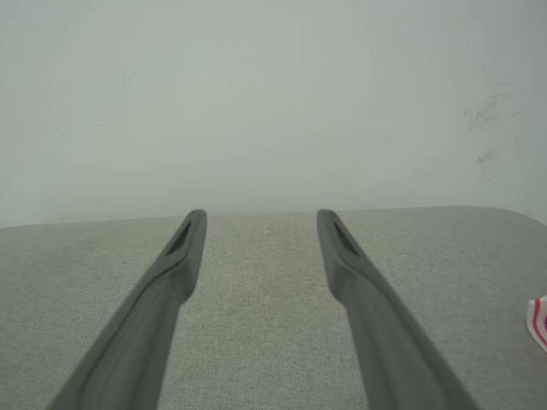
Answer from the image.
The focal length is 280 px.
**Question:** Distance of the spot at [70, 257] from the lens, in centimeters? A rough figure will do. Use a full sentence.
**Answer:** In camera coordinates, the spot at [70, 257] has a depth of 40 cm.

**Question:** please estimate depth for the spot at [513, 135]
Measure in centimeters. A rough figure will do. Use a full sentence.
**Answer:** The spot at [513, 135] is at a depth of 58 cm.

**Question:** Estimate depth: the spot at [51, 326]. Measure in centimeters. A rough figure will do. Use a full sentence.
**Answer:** From where the picture was taken, the spot at [51, 326] is about 28 cm away.

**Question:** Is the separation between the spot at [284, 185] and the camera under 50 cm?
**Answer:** no

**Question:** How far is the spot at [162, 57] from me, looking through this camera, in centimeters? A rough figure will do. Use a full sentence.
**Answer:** From where the picture was taken, the spot at [162, 57] is about 57 cm away.

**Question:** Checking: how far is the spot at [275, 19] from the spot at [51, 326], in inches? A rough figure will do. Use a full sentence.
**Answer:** The distance separating the spot at [275, 19] and the spot at [51, 326] is roughly 23 in.

